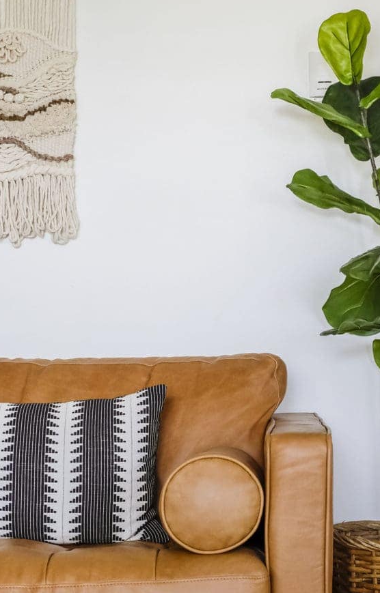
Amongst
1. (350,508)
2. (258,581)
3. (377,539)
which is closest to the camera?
(258,581)

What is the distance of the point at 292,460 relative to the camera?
1.69 metres

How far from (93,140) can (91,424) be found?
95 cm

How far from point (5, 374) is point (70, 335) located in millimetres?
356

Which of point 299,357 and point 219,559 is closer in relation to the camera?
point 219,559

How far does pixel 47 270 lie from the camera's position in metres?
2.62

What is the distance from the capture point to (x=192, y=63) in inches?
103

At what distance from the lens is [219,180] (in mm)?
2582

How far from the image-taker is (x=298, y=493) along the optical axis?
1687 millimetres

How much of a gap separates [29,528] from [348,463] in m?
0.96

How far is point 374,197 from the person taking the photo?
99.1 inches

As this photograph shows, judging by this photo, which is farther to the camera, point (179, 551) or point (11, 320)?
point (11, 320)

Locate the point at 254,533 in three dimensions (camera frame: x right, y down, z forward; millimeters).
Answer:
(137, 505, 1934)

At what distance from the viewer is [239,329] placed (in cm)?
255

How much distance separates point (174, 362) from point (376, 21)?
1105mm

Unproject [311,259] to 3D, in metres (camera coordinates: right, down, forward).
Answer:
(0.34, -0.10, 2.54)

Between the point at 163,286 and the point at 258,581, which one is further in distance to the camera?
the point at 163,286

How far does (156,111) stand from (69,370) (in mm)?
809

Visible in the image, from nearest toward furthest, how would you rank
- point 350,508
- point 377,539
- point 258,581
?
point 258,581
point 377,539
point 350,508

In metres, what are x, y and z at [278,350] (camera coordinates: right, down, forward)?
(0.25, 0.15, 2.54)

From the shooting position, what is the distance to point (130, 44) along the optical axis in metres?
2.63

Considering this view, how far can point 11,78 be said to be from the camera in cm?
264

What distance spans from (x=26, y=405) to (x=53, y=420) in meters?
0.09
